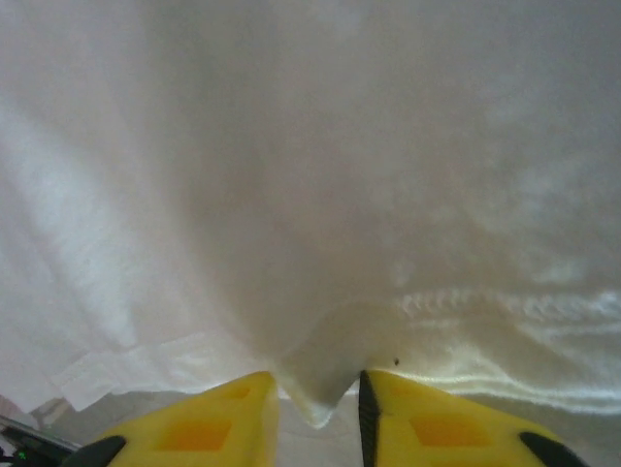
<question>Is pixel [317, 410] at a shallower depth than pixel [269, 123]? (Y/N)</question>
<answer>N</answer>
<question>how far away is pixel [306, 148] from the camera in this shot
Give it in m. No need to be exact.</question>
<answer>roughly 0.07 metres</answer>
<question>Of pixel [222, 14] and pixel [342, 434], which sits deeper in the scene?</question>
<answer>pixel [342, 434]</answer>
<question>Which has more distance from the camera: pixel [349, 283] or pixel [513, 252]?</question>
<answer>pixel [349, 283]</answer>
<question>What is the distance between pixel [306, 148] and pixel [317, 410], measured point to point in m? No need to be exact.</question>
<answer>roughly 0.07 metres</answer>
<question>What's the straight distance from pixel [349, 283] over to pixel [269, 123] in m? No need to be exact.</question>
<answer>roughly 0.04 metres</answer>
